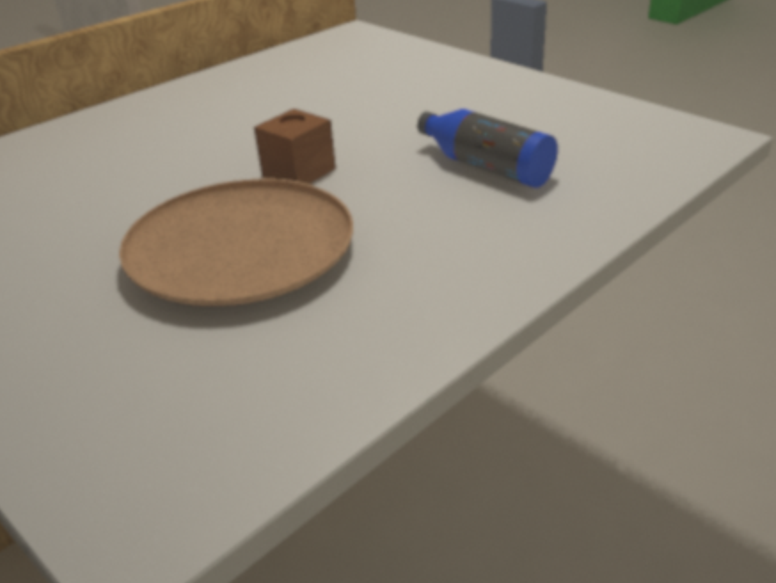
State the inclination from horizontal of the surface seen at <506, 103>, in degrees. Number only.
0
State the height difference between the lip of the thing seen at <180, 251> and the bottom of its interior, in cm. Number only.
1.8
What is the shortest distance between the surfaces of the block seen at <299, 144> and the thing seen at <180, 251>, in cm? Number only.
2.1
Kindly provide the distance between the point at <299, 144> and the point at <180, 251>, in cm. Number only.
19.2
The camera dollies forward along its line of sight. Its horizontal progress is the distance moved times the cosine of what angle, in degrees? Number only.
35
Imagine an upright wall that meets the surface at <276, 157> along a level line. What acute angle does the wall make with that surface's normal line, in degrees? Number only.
90
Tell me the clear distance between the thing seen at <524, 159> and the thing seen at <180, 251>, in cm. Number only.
16.7
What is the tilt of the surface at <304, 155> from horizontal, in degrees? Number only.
90
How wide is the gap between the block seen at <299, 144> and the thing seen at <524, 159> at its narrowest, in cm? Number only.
11.3
